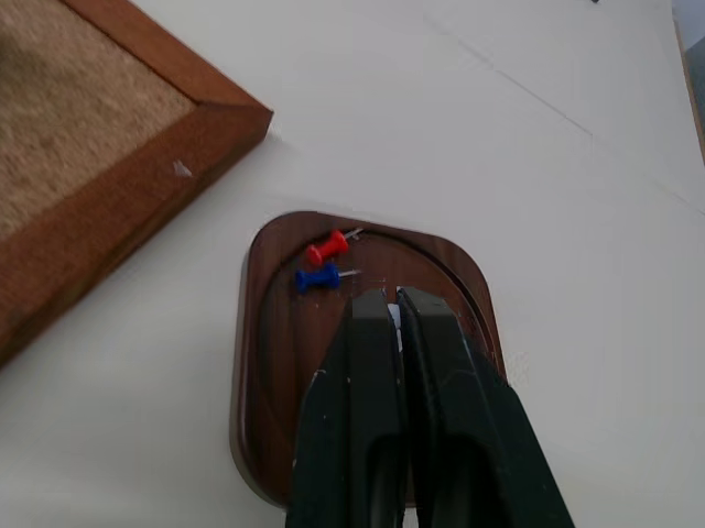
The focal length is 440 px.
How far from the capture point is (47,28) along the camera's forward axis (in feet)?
0.456

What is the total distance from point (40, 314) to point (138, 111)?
0.237 ft

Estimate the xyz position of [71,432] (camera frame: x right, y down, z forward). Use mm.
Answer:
(-64, 39, 99)

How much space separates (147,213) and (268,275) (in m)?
0.039

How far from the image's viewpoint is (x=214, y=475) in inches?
4.27

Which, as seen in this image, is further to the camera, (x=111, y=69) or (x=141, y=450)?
(x=111, y=69)

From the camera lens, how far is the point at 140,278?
121 millimetres

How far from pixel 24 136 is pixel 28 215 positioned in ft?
0.087

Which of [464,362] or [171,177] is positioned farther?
[171,177]

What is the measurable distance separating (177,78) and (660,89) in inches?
16.21

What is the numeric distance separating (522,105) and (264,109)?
175 millimetres

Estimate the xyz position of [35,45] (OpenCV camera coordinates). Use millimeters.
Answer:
(-98, -69, 134)

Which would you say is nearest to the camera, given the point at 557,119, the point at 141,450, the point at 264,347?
the point at 141,450

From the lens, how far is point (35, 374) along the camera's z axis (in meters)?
0.101

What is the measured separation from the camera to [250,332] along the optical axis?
0.125 m

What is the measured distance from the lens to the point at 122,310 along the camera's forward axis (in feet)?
0.379

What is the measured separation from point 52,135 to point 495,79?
9.19 inches

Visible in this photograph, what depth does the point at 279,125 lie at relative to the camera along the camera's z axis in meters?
0.168

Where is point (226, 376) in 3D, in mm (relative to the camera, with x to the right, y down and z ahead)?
(-34, 31, 120)

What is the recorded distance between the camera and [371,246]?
0.158 m

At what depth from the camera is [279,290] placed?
0.442 ft

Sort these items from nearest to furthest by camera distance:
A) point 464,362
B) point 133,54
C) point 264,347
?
point 464,362 < point 264,347 < point 133,54

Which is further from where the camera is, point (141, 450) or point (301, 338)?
point (301, 338)
